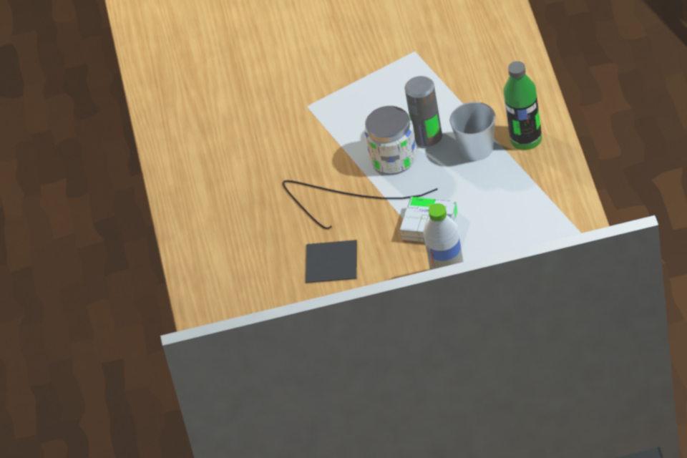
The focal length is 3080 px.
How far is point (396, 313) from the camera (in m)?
4.781
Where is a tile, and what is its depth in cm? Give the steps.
Position in the image: (331, 261)
Edge pixels: (305, 263), (357, 259)
Size in pixels = sqrt((357 - 305)^2 + (263 - 259)^2) = 52 px
Physical size ≈ 9.0 cm
Distance = focal length * physical size / size in pixels = 3080 * 9.0 / 52 = 533.1 cm
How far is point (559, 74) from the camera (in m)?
6.422
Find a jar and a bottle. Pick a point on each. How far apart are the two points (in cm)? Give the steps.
Jar: pixel (390, 139), depth ≈ 538.7 cm
Bottle: pixel (522, 108), depth ≈ 536.7 cm
Gap across the image ≈ 23.6 cm
Depth gap = 538.7 - 536.7 = 2.0 cm
Distance = sqrt(gap across the image^2 + depth gap^2) = sqrt(23.6^2 + 2.0^2) = 23.7 cm
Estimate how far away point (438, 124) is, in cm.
545.6
